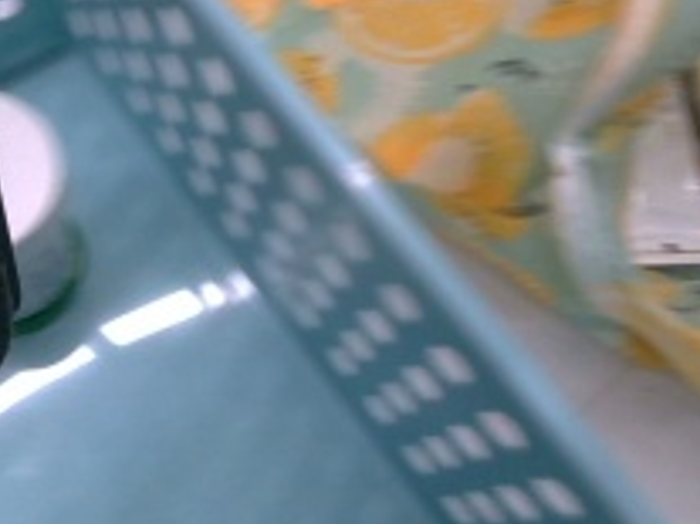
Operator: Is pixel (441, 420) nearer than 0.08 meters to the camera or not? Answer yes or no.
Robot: no
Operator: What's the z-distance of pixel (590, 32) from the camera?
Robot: 197 millimeters
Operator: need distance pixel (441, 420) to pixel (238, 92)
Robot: 80 millimeters
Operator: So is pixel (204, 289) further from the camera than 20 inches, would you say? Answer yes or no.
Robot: no
